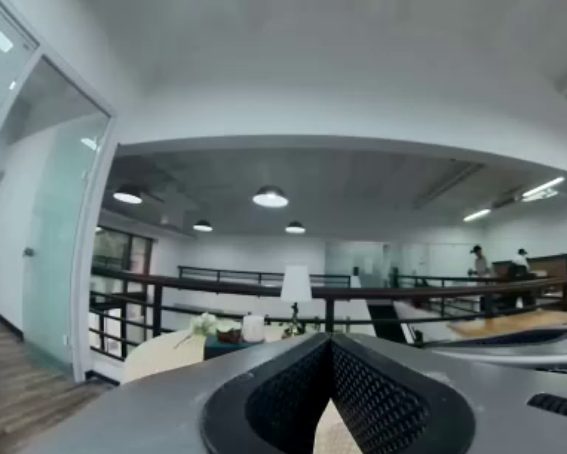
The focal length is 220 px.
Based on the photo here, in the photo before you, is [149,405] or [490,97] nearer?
[149,405]

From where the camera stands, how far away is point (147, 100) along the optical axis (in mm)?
2031

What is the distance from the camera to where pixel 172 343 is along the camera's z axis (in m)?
0.876

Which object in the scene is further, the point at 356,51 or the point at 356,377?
the point at 356,51

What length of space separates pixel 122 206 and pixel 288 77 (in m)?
4.797

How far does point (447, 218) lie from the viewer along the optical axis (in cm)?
546.5

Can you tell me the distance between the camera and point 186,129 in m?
1.852

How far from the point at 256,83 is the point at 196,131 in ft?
2.196

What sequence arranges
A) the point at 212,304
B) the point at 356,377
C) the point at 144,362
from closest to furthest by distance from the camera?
the point at 356,377 → the point at 144,362 → the point at 212,304

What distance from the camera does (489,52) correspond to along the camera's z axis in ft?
4.584

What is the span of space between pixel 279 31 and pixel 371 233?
5.118 meters

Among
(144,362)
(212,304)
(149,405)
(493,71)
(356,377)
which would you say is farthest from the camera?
(212,304)

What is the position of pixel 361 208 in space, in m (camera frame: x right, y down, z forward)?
(2.119, -0.513, 5.863)

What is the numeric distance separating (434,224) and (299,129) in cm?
572.0

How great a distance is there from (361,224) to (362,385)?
6134 mm

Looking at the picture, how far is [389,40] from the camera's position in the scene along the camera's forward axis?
1625 millimetres

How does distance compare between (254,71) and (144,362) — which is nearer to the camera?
(144,362)

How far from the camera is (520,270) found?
7.110 feet

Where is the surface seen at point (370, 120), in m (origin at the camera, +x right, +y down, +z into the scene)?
(0.672, -0.858, 1.599)

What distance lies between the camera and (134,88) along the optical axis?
190.4 cm

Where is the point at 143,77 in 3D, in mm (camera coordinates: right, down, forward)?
(-1521, -1529, 1971)

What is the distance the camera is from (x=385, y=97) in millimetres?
1609

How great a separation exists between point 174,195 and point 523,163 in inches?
240.50
